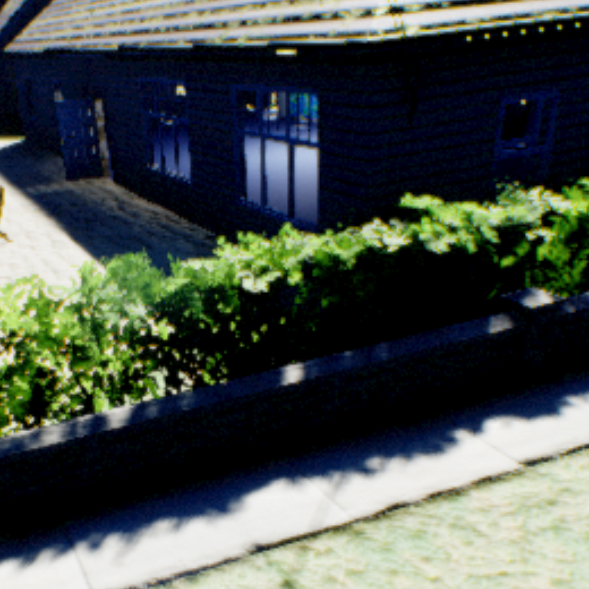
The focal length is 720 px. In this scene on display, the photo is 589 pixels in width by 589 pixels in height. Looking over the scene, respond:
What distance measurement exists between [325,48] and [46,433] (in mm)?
6790

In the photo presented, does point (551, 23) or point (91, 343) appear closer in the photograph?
point (91, 343)

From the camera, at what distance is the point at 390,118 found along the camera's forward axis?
34.2 feet

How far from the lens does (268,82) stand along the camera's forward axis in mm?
12365

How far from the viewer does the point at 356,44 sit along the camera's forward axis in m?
9.85

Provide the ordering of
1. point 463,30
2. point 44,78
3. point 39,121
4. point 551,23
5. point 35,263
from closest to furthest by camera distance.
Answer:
point 463,30, point 551,23, point 35,263, point 44,78, point 39,121

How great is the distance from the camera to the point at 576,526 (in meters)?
6.03

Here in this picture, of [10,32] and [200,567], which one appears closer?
[200,567]

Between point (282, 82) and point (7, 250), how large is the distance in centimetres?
671

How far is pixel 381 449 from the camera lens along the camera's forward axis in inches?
280

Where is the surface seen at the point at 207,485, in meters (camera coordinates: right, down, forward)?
(-0.81, 1.76, 6.45)

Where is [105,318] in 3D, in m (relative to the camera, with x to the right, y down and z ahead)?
(-1.76, 0.23, 6.55)

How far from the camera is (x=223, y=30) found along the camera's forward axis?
44.0 ft

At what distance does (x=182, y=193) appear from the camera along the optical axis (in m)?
16.4

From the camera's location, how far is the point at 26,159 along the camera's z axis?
26.2m

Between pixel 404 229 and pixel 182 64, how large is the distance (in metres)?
8.50

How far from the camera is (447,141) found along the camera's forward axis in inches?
433

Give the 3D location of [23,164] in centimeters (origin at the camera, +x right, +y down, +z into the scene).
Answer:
(-963, -454, 2529)

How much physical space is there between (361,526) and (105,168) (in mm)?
17927

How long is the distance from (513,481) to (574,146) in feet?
23.1

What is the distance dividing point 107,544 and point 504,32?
8.42m

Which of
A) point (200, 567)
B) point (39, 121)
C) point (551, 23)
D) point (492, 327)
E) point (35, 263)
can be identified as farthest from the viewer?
point (39, 121)

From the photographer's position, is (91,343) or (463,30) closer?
(91,343)
